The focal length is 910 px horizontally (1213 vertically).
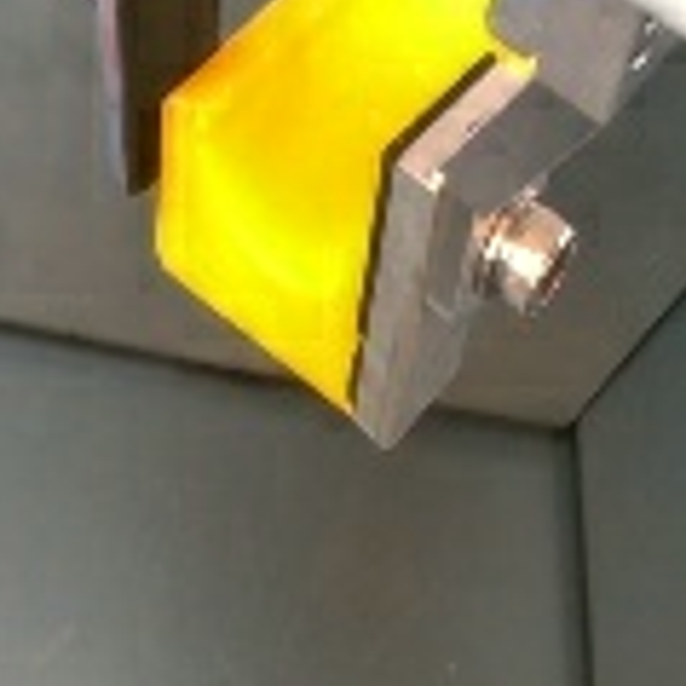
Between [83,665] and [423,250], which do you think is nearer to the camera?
[423,250]

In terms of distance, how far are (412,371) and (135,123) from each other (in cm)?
5.9

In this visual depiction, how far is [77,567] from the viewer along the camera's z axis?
0.30m

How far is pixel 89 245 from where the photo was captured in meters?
0.33

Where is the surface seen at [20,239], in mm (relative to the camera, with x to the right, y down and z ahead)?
(-122, -30, 331)

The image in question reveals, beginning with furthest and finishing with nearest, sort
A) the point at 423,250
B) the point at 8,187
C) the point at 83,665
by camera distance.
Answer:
the point at 8,187 > the point at 83,665 > the point at 423,250

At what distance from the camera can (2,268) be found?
0.33m

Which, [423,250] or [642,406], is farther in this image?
[642,406]

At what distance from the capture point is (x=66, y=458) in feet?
1.05

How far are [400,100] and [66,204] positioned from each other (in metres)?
0.19

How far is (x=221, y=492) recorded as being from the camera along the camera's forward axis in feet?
1.06

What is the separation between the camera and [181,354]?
1.115ft

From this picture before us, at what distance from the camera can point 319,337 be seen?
0.512ft

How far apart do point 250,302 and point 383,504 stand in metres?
0.18

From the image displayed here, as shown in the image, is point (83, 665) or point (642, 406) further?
point (642, 406)

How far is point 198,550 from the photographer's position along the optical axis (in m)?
0.31

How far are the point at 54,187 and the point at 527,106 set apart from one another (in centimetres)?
25.2

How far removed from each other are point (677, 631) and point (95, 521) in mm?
192

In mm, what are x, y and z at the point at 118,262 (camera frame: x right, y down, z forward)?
(-85, -23, 334)

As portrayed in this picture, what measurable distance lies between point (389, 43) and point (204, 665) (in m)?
0.17

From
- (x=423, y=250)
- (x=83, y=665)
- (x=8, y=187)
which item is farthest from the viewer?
(x=8, y=187)

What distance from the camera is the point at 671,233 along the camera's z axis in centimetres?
33.9

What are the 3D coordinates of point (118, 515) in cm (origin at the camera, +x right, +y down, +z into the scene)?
(-8.0, 4.6, 31.2)
